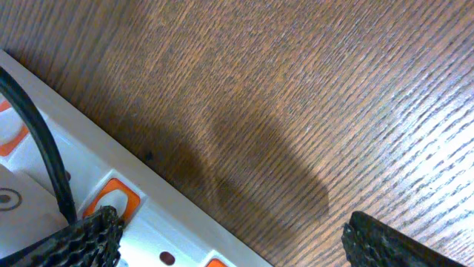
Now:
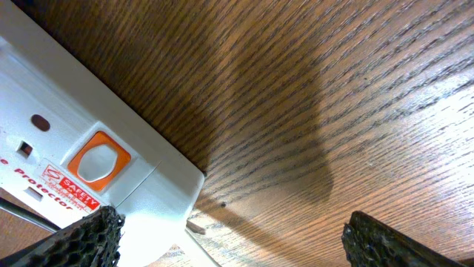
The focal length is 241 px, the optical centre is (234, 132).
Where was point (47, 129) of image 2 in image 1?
[172, 264]
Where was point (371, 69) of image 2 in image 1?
[433, 180]
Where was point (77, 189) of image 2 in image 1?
out of view
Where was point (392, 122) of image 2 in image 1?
[462, 220]
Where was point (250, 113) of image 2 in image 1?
[334, 223]
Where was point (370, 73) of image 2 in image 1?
[433, 183]
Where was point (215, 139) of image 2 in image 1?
[303, 249]
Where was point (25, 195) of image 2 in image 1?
out of view
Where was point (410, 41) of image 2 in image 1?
[460, 158]
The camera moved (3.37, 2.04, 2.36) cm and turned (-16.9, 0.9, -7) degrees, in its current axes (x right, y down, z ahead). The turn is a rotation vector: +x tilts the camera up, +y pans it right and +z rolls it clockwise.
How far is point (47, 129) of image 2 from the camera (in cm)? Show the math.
Same point in image 1: (172, 264)
Lens distortion: small
Without the rotation = (172, 264) rotated by (16.9, -0.9, 7) degrees = (164, 175)
Parallax in x = 164 - 47 = 117 px
Pixels from centre = 164 - 234 = -70 px
Depth = (focal length · move right - pixels from centre · move ahead) / parallax = (241 · 3.37 - (-70) · 2.36) / 117 = (812.17 - (-165.2)) / 117 = 977.37 / 117 = 8.4 cm
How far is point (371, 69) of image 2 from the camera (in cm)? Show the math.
Same point in image 1: (433, 180)
Lens distortion: small
Without the rotation = (433, 180) rotated by (16.9, -0.9, 7) degrees = (418, 131)
Parallax in y = 131 - 69 = 62 px
Pixels from centre = 131 - 132 = -1 px
Depth = (focal length · move down - pixels from centre · move ahead) / parallax = (241 · 2.04 - (-1) · 2.36) / 62 = (491.64 - (-2.36)) / 62 = 494 / 62 = 8.0 cm
